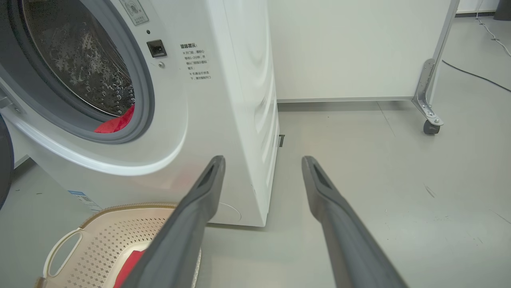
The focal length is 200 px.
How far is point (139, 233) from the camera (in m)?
0.486
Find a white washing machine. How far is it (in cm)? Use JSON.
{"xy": [169, 57], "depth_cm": 24.8}
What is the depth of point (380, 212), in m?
0.473
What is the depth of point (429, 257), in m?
0.380
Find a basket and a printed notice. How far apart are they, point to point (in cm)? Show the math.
Basket: at (117, 232), depth ≈ 47.3 cm
Printed notice: at (196, 59), depth ≈ 23.0 cm
Difference in the image plane ≈ 40.2 cm
Depth difference = 47.3 - 23.0 = 24.3 cm
Total distance = √(difference in the image plane² + depth difference²) = √(40.2² + 24.3²) = 47.0 cm
